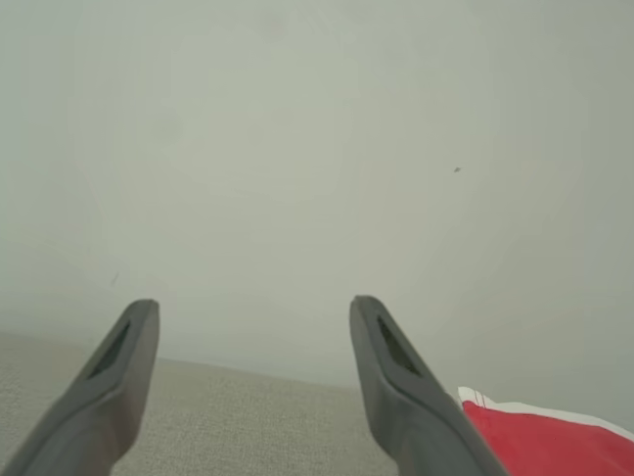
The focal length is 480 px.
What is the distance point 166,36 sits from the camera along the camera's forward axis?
0.522 meters

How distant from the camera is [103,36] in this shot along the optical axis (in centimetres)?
51.9

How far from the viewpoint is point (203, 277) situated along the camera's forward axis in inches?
22.97

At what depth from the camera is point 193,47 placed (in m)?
0.526

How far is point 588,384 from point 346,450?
43.8 centimetres

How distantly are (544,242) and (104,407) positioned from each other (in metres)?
0.597

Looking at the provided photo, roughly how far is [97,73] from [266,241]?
0.858 ft

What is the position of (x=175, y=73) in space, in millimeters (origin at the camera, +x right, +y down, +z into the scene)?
(-154, -177, 531)

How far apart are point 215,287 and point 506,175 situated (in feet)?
1.186

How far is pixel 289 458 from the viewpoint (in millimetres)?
327

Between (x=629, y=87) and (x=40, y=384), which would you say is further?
(x=629, y=87)

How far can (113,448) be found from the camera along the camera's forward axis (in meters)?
0.076

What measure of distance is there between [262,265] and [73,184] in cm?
24.3

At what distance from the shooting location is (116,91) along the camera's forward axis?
0.532 metres

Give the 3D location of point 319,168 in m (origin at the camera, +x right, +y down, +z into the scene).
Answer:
(0.001, -0.077, 0.560)

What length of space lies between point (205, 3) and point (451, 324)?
0.460 metres

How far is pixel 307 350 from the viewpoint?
61.1 cm

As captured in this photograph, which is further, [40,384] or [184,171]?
[184,171]

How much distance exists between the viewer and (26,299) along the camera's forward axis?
581 mm

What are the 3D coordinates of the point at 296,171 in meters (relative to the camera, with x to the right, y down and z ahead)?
(-0.024, -0.075, 0.560)
